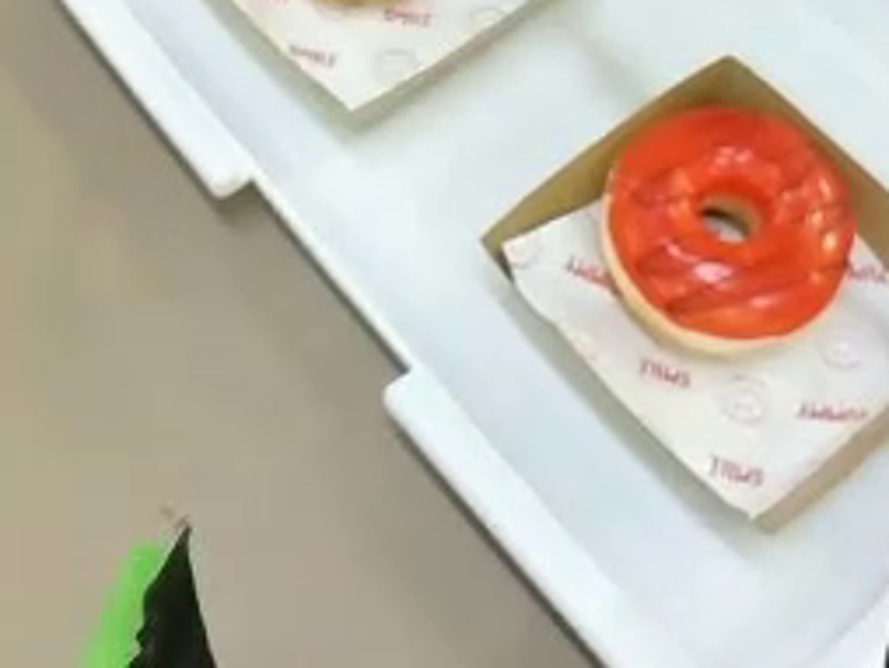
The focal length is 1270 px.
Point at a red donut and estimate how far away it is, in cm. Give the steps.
Location: (726, 208)
Edge pixels: (609, 266), (841, 189)
Span in pixels = √((841 − 609)² + (266 − 189)²) = 244 px
Real span ≈ 9.1 cm
Distance = focal length × real span ÷ span in pixels = 1270 × 9.1 ÷ 244 = 47.4 cm
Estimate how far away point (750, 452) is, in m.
0.43
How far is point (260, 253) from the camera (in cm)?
47.1
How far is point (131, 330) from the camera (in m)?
0.45
